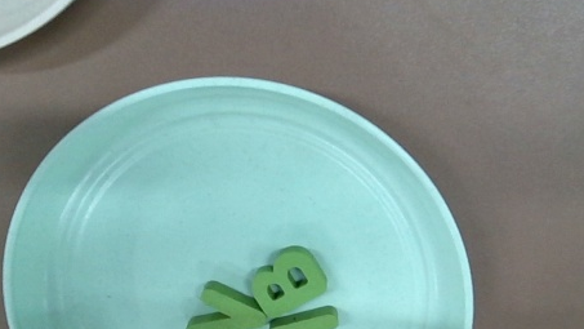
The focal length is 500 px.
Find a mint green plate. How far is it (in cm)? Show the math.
Pixel: (179, 189)
Edge pixels: (4, 276), (468, 267)
Size in the image = sqrt((468 - 4)^2 + (276 - 267)^2) = 464 px
Real size ≈ 19.4 cm
Distance from the camera = focal length * real size / size in the image = 500 * 19.4 / 464 = 20.9 cm
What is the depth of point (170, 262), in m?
0.23
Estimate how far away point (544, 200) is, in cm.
21.6
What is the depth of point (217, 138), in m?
0.21
